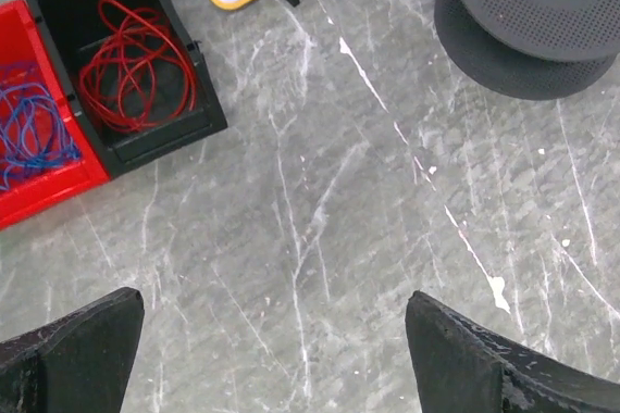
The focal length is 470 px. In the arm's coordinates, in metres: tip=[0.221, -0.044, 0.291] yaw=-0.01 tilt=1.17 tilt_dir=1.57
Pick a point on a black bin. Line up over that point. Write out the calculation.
Black bin: at (162, 142)
Where the gripper would land: (289, 350)
Gap right in the image ≈ -0.121 m
Gap up in the image ≈ 0.187 m
Image right, in the arm's axes = (cos(yaw), sin(yaw)) = (cos(-0.01), sin(-0.01)) = (1.000, -0.010)
Image up, in the arm's axes = (-sin(yaw), cos(yaw)) = (0.010, 1.000)
Move = gap right × image right + gap up × image up = -0.121 × (1.000, -0.010) + 0.187 × (0.010, 1.000) = (-0.119, 0.188) m
Target = tip + move = (0.221, -0.044) + (-0.119, 0.188) = (0.102, 0.144) m
Distance to move = √((-0.119)² + 0.188²) = 0.222 m
Lined up already (within 0.02 m)? 0.222 ≥ 0.02, so no
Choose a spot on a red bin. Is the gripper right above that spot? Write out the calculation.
Red bin: at (37, 191)
Where the gripper would land: (289, 350)
Gap right in the image ≈ -0.228 m
Gap up in the image ≈ 0.134 m
Image right, in the arm's axes = (cos(yaw), sin(yaw)) = (cos(-0.01), sin(-0.01)) = (1.000, -0.010)
Image up, in the arm's axes = (-sin(yaw), cos(yaw)) = (0.010, 1.000)
Move = gap right × image right + gap up × image up = -0.228 × (1.000, -0.010) + 0.134 × (0.010, 1.000) = (-0.227, 0.136) m
Target = tip + move = (0.221, -0.044) + (-0.227, 0.136) = (-0.006, 0.092) m
Distance to move = √((-0.227)² + 0.136²) = 0.265 m
Lined up (within 0.02 m)? 0.265 ≥ 0.02, so no
